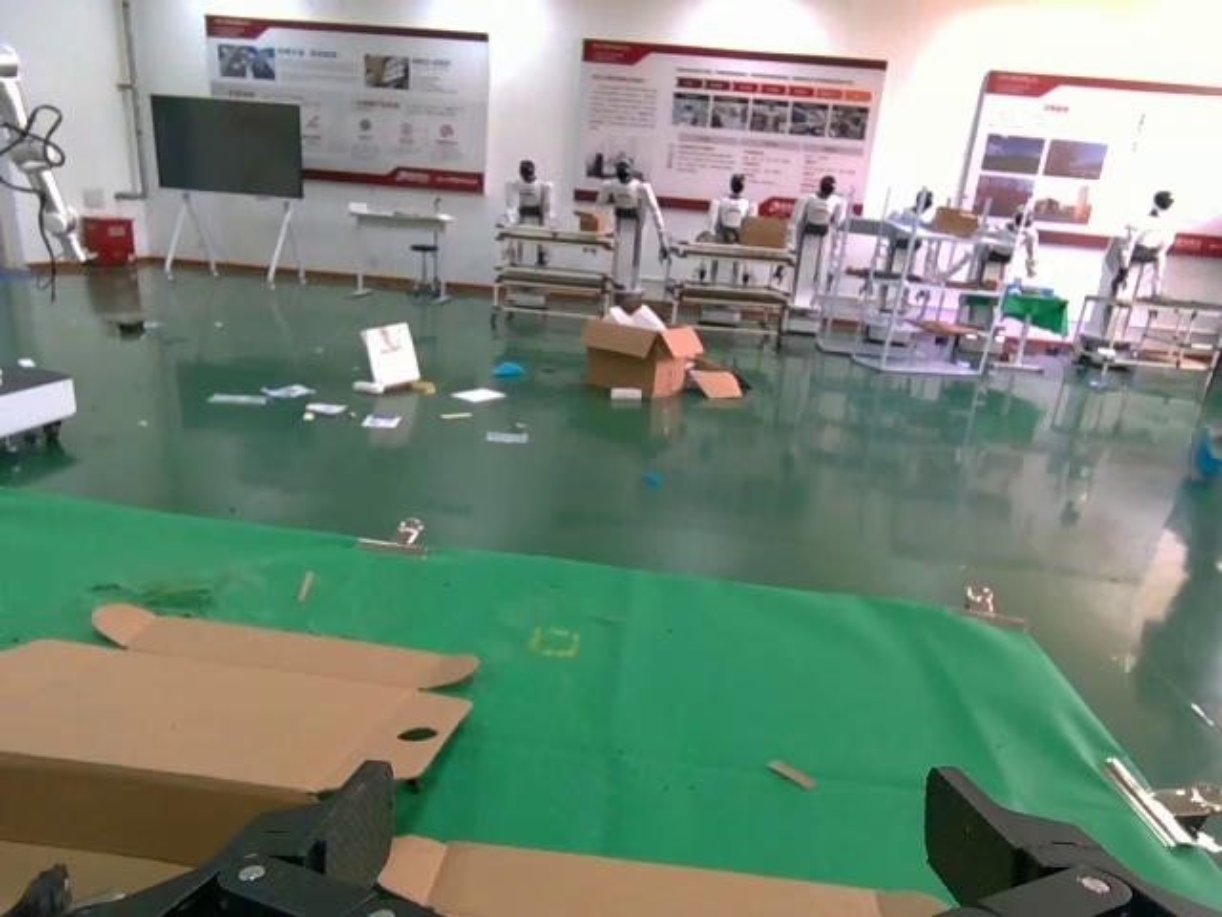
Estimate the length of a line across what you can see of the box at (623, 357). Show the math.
Physical size ~ 52.7 cm
Edges: (586, 354), (685, 363)
Size in the image = sqrt((685 - 586)**2 + (363 - 354)**2) = 99 px
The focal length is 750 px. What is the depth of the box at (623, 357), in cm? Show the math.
Depth = focal length * physical size / size in the image = 750 * 52.7 / 99 = 399.2 cm
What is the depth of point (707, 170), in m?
4.57
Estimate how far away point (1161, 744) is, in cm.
148.8
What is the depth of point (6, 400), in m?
2.53
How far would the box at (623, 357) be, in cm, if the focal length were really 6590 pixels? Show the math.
Depth = focal length * physical size / size in the image = 6590 * 52.7 / 99 = 3508.0 cm
